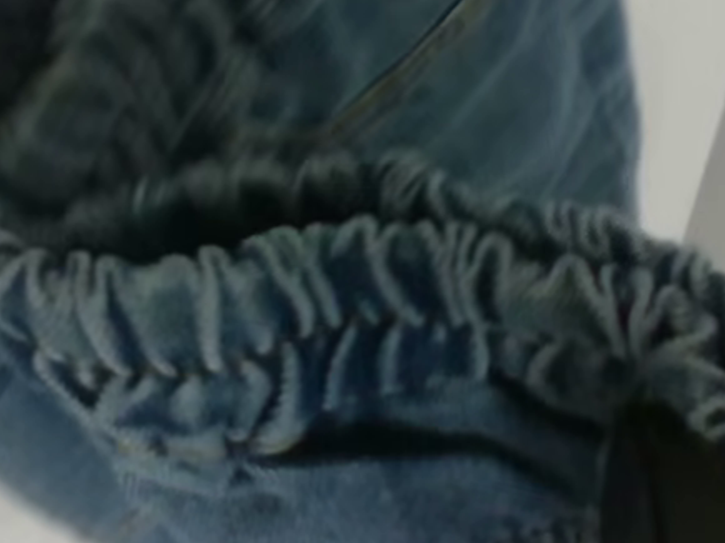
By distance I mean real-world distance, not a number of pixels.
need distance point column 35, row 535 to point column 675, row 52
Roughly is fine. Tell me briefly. 318 mm
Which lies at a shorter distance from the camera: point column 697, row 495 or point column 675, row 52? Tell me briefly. Point column 697, row 495 is closest.
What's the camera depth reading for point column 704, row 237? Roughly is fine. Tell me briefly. Somewhere near 637 mm.
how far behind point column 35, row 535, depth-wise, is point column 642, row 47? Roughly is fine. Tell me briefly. Something like 149 mm.
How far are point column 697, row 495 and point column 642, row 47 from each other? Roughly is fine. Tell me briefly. Best guess: 319 mm.
